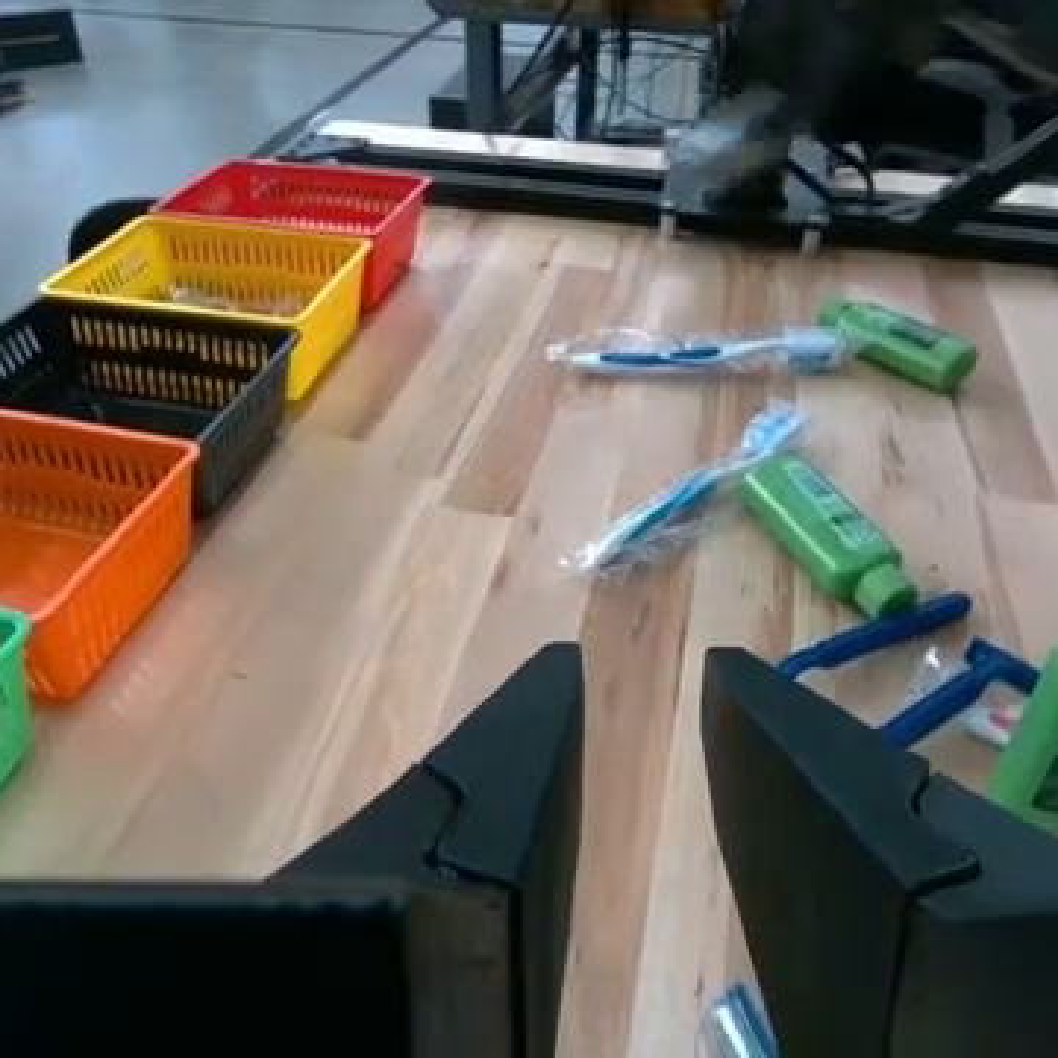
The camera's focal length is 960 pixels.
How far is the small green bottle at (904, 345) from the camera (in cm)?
60.2
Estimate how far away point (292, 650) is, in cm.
39.3
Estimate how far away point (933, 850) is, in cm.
6.2
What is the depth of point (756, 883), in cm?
8.6
